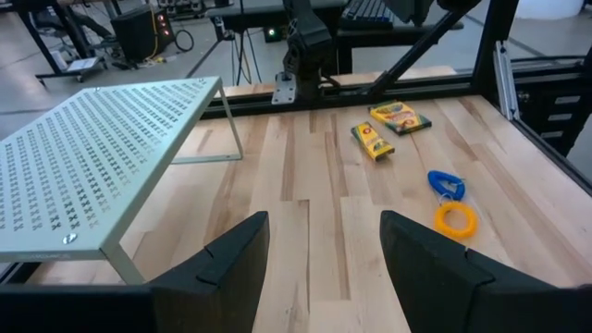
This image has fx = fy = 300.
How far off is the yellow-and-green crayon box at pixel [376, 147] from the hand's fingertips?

Around 40.4 cm to the yellow-and-green crayon box at pixel [376, 147].

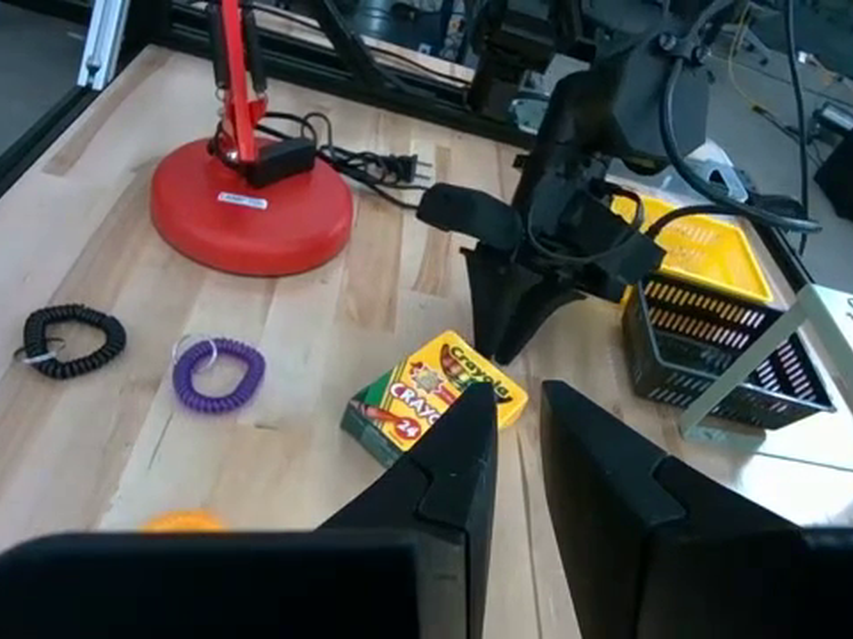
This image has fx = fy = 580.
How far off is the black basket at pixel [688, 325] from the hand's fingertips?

Around 44.6 cm to the black basket at pixel [688, 325].

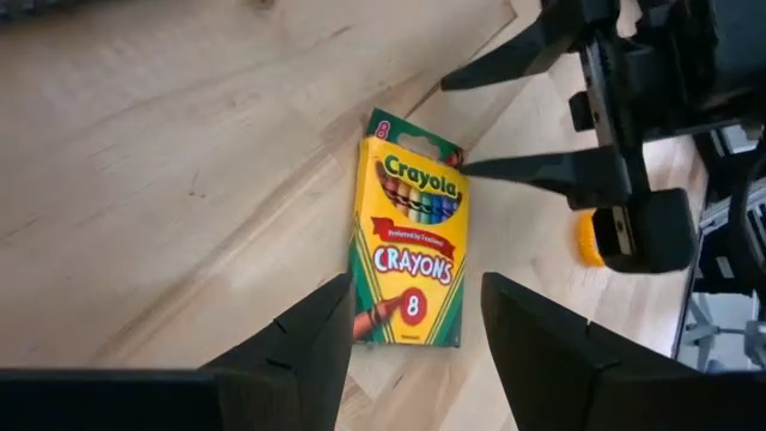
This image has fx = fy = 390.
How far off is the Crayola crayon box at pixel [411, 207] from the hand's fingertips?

Around 9.0 cm to the Crayola crayon box at pixel [411, 207].

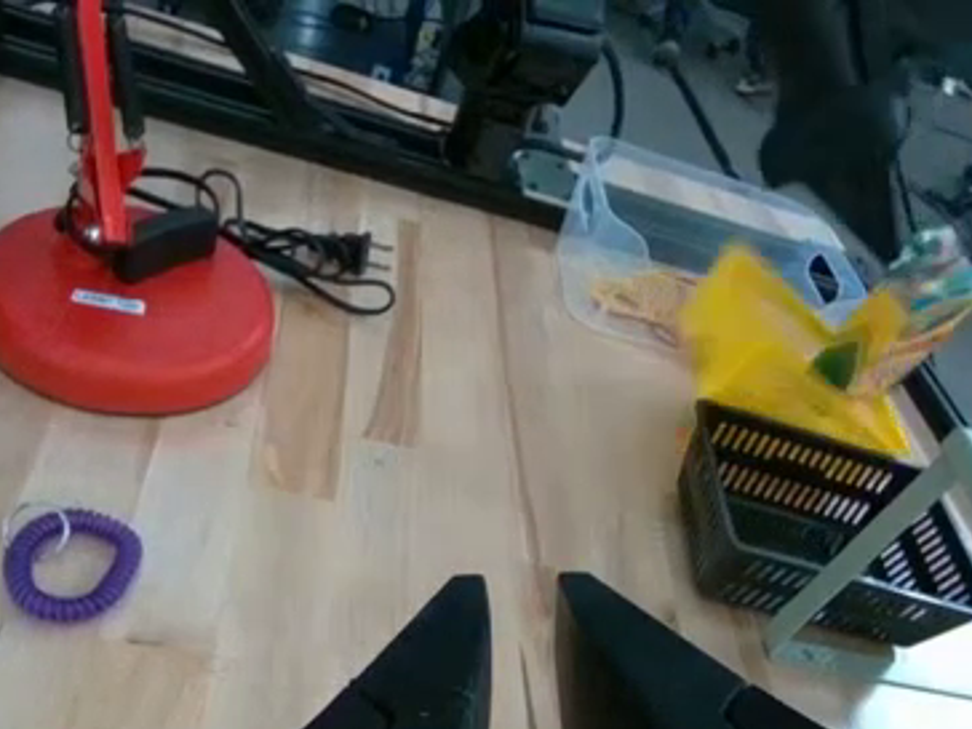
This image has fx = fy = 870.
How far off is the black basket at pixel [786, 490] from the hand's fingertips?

Around 44.8 cm to the black basket at pixel [786, 490].

